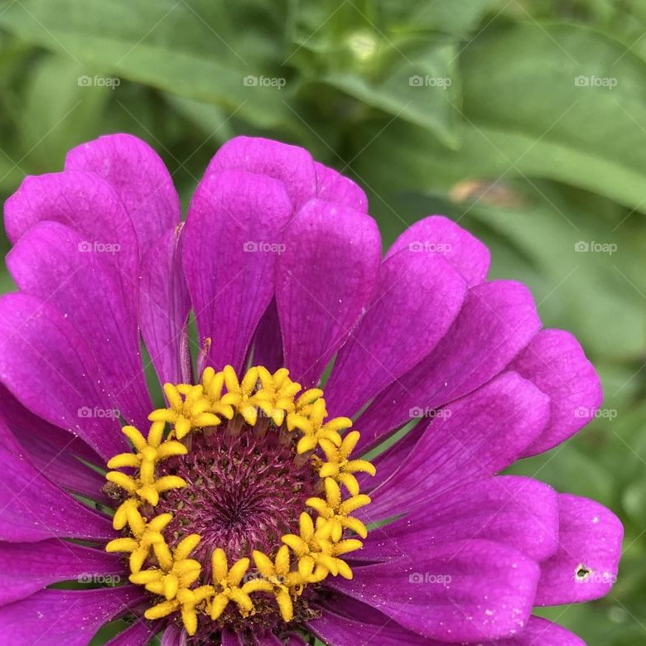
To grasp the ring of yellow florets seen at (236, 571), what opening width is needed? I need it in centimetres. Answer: approximately 2.5 cm
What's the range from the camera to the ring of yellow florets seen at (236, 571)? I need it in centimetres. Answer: approximately 15.8 cm
